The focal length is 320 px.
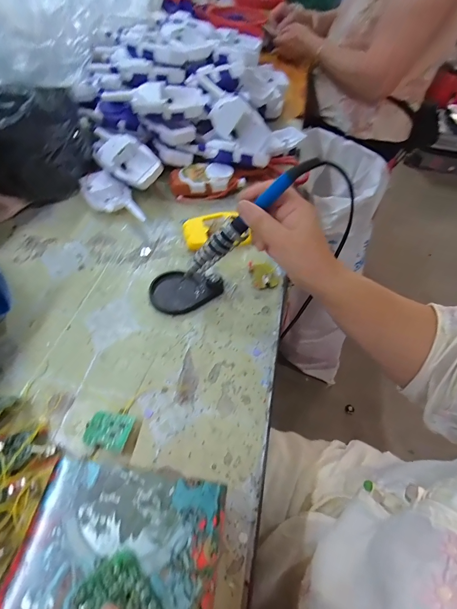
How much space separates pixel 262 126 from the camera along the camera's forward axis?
1.837 feet

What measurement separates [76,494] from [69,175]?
1.555 feet

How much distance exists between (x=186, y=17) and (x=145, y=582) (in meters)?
0.863

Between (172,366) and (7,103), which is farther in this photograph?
(7,103)

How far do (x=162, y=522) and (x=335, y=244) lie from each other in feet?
2.278

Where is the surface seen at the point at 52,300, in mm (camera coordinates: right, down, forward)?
(-221, -5, 404)

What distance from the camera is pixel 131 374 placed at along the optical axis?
1.156ft

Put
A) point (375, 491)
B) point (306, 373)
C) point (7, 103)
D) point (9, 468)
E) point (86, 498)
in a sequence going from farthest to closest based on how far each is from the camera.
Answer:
point (306, 373), point (7, 103), point (375, 491), point (9, 468), point (86, 498)

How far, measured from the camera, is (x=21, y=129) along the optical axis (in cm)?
42.9

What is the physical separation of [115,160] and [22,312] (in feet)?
0.877

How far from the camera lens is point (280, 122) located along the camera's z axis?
0.748 meters

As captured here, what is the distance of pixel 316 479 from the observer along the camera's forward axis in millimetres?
400

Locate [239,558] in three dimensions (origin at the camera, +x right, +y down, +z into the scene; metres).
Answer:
(0.009, 0.209, 0.264)

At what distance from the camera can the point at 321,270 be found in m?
0.321

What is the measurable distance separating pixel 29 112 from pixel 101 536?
1.606 ft

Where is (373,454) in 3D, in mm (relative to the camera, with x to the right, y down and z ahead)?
(199, 206, 441)

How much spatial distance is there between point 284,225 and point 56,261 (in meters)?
0.324

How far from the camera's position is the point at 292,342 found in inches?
39.09

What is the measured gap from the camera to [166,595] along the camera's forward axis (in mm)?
181

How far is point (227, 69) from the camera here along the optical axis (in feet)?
1.804

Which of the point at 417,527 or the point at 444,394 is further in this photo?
the point at 444,394

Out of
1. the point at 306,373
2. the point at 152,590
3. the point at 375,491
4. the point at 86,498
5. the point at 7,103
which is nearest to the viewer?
the point at 152,590

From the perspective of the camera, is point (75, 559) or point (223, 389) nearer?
point (75, 559)
